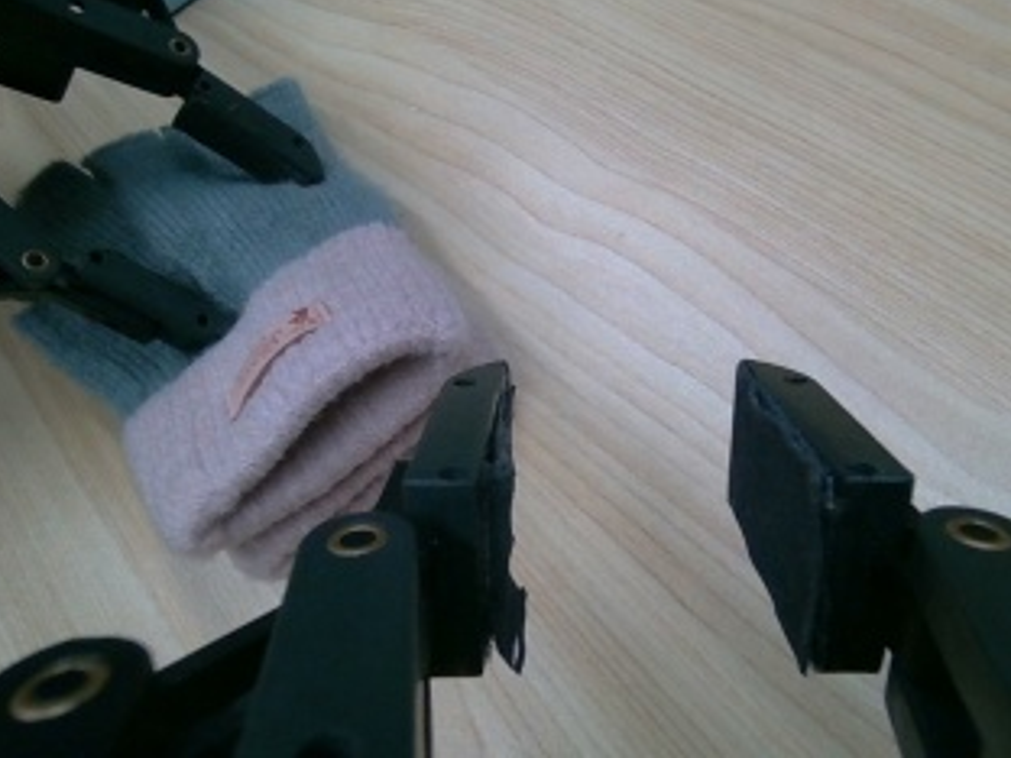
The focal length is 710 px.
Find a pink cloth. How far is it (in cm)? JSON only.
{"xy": [270, 438], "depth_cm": 14.7}
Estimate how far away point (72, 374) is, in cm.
19.7
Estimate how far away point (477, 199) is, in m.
0.221
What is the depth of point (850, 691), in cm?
14.6
